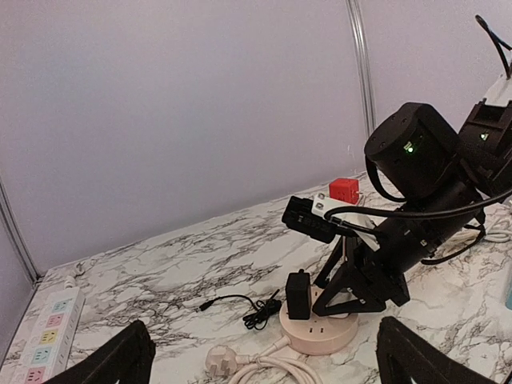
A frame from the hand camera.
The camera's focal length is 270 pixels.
[request] Suppose a robot must pull the long white power strip, not push it, so it lines up with the image centre. Which side of the long white power strip should the gripper hold, left or right?
Options: right | left
[reply] right
[request] Is the long white power strip less or more of a hazard to an arm working on the right side of the view than to one on the left?
Options: more | less
[reply] less
